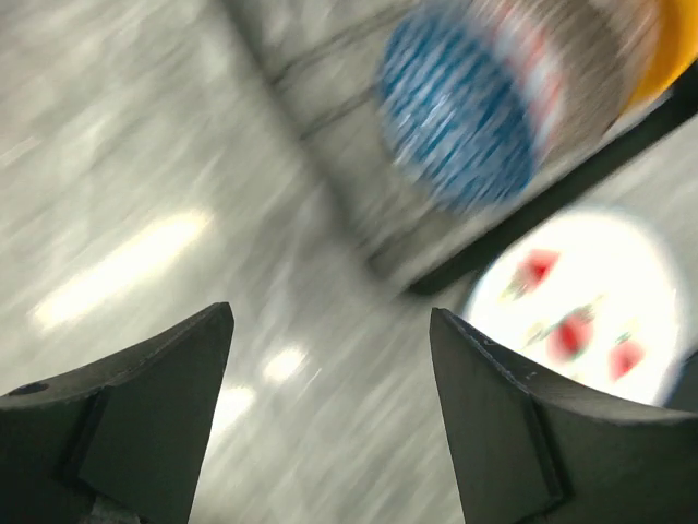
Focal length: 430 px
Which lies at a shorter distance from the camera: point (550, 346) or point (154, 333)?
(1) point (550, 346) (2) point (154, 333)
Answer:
(2)
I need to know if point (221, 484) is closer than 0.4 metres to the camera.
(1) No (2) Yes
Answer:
(2)
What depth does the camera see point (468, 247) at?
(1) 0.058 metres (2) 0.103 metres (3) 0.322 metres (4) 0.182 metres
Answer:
(3)
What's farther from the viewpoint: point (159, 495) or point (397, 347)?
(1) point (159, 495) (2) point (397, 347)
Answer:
(2)
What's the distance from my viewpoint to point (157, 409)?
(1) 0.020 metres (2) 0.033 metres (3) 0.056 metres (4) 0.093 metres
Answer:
(4)
